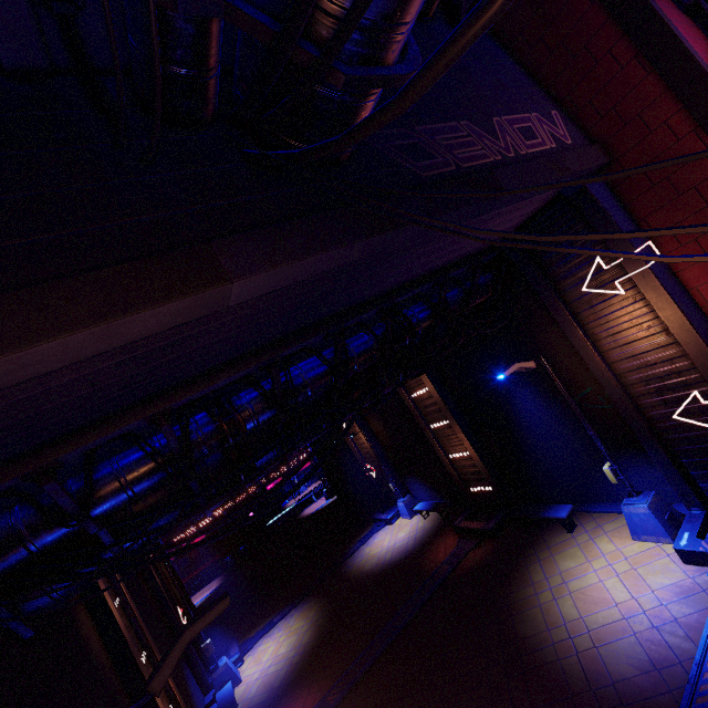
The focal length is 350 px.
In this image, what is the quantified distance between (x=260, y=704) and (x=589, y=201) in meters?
19.2

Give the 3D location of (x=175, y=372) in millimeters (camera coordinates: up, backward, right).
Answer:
(-254, -4930, -2488)

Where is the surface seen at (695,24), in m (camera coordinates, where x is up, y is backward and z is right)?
(8.61, -9.26, 8.93)

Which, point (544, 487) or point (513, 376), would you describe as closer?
point (513, 376)

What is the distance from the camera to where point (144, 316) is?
308 cm

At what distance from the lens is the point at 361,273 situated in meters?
5.62

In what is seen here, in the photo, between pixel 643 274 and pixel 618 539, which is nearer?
pixel 643 274

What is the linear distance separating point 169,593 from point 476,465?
53.9 feet

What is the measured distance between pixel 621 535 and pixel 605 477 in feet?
6.06

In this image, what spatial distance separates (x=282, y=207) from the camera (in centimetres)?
414

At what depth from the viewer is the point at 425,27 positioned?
25.9 feet

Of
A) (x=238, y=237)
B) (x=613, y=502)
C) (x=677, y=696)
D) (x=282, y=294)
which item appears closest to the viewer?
(x=238, y=237)

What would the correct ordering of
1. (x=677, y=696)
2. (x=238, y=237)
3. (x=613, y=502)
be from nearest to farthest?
(x=238, y=237)
(x=677, y=696)
(x=613, y=502)

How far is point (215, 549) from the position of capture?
147 feet

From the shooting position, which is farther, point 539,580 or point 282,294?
point 539,580

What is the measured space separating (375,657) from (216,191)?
1431 cm

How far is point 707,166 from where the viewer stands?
7.36 metres

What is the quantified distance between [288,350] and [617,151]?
8.97 meters

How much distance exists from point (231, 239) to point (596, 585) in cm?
1226

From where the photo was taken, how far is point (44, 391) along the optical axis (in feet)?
11.1

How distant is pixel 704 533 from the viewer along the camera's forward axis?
28.9ft

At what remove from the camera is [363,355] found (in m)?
8.52

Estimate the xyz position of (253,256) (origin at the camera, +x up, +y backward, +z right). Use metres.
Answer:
(1.00, -3.62, -1.02)
